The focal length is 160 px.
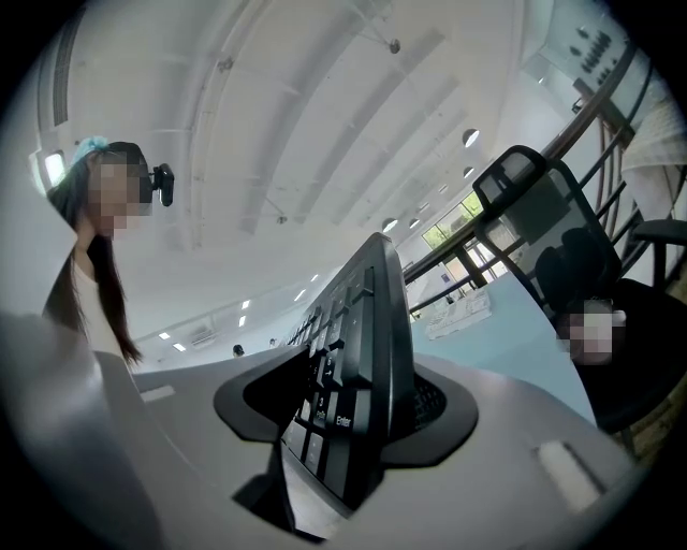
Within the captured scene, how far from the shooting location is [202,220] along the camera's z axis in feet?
6.946

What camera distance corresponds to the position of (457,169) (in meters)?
4.332

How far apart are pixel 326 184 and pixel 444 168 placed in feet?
13.474

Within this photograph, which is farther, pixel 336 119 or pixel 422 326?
pixel 336 119

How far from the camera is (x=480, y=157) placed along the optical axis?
12.772 feet

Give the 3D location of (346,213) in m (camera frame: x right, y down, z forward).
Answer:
(0.044, -1.637, 4.632)

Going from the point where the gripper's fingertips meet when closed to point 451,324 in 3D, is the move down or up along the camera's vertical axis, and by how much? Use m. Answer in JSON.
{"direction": "down", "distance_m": 0.141}

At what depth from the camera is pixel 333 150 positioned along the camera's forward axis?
2.756 m

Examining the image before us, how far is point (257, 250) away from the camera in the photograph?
3.402 m

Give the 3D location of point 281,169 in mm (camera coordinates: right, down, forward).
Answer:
(-1093, -1730, 2458)

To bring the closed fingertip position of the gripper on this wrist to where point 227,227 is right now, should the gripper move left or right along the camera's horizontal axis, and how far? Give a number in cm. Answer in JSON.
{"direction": "left", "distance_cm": 220.5}

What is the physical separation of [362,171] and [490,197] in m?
3.727

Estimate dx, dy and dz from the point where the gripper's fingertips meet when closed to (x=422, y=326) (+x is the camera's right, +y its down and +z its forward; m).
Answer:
(0.383, 0.224, 0.610)

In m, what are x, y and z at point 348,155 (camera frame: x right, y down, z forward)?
(0.076, -2.390, 3.009)

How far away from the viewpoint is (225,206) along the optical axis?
2285mm

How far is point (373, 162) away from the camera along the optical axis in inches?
137.51

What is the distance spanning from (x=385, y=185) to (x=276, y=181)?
3.058 m

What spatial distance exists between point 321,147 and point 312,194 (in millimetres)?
1087

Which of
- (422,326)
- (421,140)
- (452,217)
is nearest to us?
(422,326)

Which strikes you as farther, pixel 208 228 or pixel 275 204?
pixel 275 204

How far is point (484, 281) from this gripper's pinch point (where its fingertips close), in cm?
91.9

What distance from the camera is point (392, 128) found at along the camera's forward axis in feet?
9.147

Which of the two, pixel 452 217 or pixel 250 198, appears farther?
pixel 452 217

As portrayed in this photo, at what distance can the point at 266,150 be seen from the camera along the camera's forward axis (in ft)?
6.585

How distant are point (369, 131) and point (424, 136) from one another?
1676 mm

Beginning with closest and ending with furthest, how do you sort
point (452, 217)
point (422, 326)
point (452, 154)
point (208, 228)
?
point (422, 326)
point (208, 228)
point (452, 154)
point (452, 217)

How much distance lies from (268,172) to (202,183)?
105.7 centimetres
